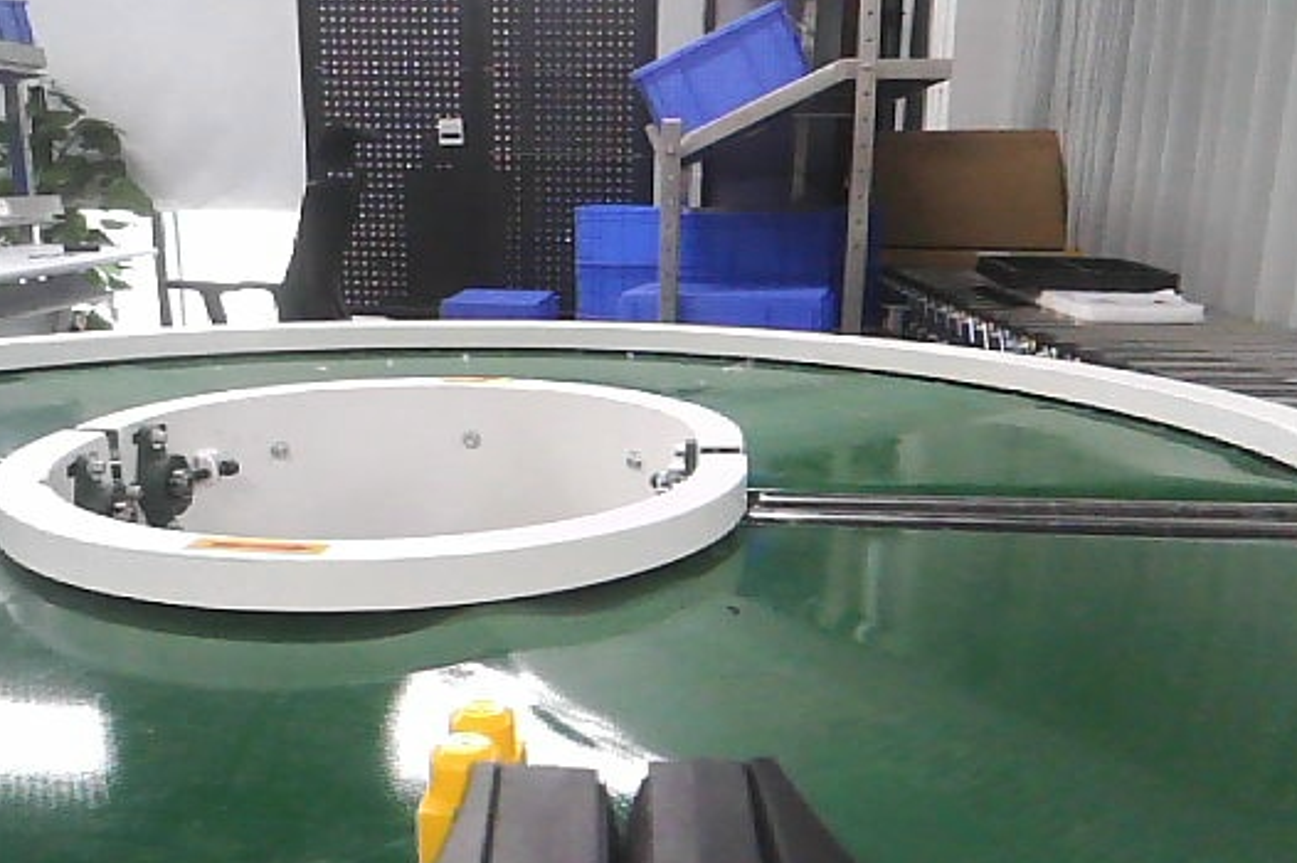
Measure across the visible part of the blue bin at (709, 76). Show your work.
Actual span: about 35.3 cm
Edges: (648, 107), (796, 33)
Apparent span = sqrt((796 - 648)^2 + (107 - 33)^2) = 165 px
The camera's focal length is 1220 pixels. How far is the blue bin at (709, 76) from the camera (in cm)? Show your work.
Depth = focal length * actual span / apparent span = 1220 * 35.3 / 165 = 261.0 cm
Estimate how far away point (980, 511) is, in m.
0.940
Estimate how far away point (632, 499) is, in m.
1.199
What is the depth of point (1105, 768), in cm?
54.3
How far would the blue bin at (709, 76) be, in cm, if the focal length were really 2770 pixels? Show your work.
Depth = focal length * actual span / apparent span = 2770 * 35.3 / 165 = 592.6 cm
